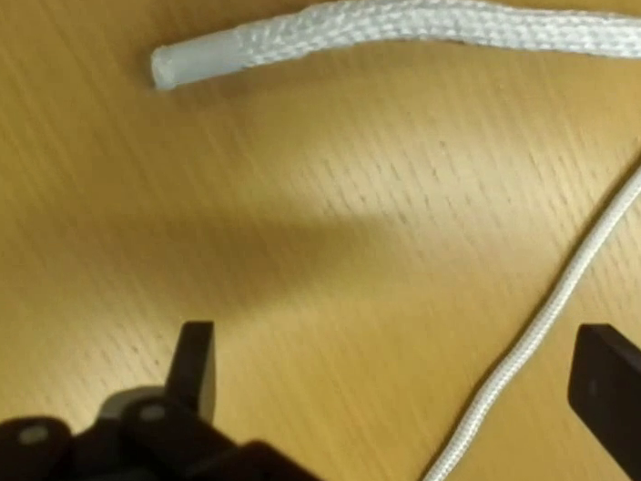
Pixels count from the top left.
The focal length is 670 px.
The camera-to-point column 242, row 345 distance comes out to 23.8 cm.
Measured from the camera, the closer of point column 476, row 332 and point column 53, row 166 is point column 53, row 166.
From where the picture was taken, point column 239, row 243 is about 23.0 cm away.
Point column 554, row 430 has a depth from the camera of 26.7 cm.
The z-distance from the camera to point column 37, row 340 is 22.4 cm.
